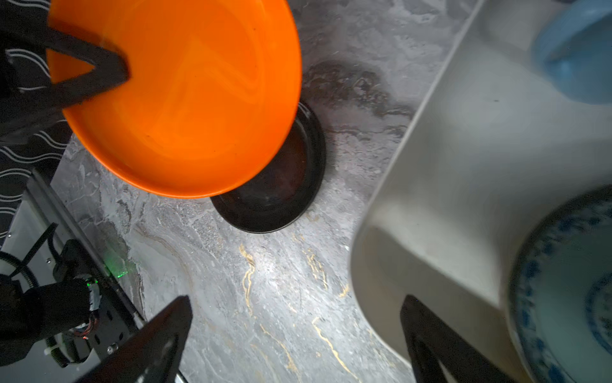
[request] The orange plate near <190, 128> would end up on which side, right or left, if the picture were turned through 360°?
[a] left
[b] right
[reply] a
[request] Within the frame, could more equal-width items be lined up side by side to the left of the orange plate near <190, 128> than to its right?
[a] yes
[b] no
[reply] b
